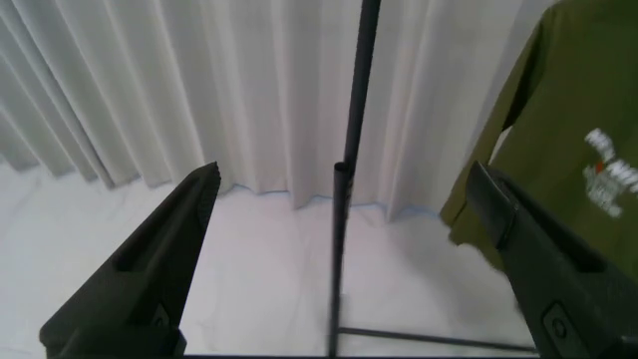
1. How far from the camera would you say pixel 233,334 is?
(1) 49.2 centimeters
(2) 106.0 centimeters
2
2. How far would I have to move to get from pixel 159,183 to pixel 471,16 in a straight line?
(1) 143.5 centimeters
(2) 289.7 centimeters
1
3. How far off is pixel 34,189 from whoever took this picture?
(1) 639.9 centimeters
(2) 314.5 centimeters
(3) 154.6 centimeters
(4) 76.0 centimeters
3
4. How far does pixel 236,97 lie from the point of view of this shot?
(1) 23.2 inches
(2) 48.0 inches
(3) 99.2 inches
2
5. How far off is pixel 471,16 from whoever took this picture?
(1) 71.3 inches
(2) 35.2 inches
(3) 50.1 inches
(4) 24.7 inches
2
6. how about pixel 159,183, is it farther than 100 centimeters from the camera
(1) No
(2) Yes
2
